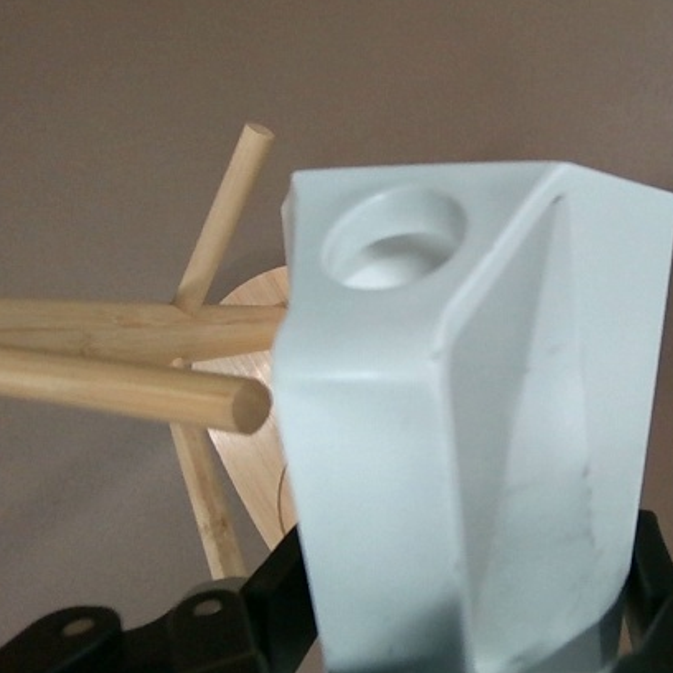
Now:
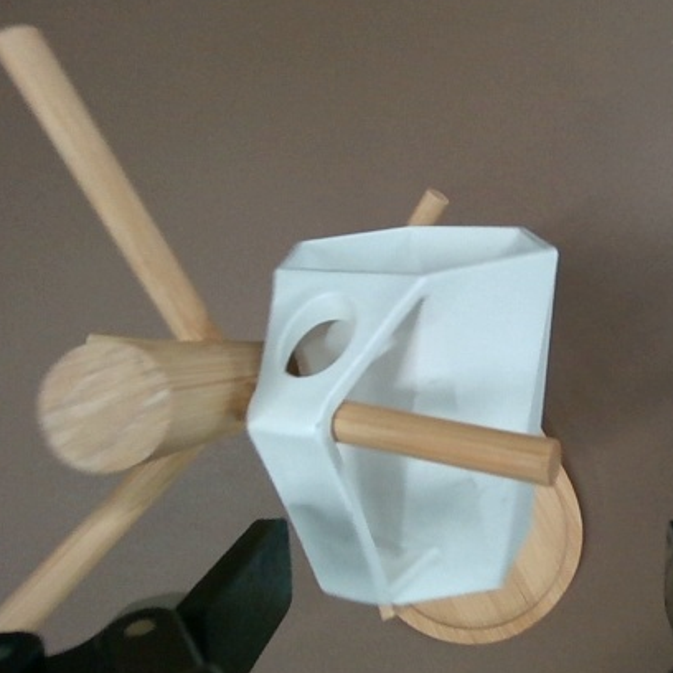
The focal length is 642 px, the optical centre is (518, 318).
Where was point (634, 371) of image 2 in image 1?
hidden
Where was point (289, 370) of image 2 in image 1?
moved
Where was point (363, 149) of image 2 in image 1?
[247, 101]
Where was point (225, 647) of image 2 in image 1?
on the gripper
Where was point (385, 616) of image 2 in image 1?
hidden
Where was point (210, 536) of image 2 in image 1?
[104, 523]
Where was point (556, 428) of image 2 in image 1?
hidden
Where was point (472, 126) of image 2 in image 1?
[364, 72]
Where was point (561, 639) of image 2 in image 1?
hidden
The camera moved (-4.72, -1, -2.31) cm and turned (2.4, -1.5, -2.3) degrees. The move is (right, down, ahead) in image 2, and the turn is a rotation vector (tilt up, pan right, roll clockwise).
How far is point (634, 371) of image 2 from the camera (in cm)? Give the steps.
In image 1: hidden, so can't triangulate
Estimated depth ≈ 41.1 cm
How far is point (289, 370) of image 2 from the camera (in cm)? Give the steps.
In image 1: it moved, so can't triangulate
Estimated depth ≈ 15.0 cm
